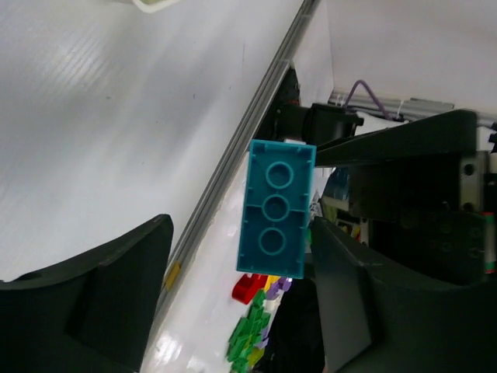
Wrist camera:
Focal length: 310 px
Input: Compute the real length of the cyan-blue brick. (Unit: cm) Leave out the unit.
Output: 6.5
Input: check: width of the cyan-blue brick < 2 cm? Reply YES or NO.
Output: NO
